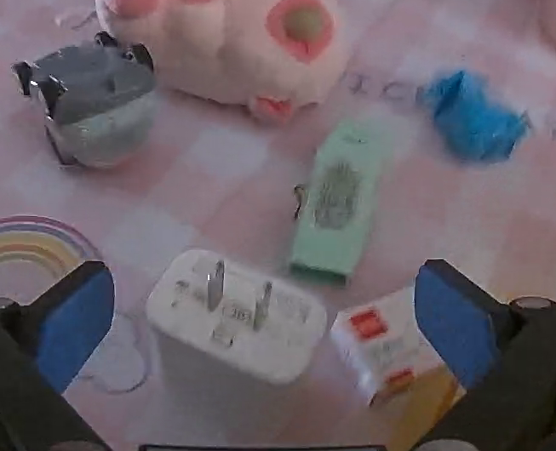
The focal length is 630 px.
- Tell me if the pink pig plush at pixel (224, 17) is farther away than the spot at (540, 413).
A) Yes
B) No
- A)
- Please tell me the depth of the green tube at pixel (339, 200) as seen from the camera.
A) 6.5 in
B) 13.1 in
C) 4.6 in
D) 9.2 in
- D)
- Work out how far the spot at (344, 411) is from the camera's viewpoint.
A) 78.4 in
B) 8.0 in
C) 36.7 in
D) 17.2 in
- B)
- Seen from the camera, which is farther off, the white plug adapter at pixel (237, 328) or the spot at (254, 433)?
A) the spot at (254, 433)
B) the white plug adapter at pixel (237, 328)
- A)
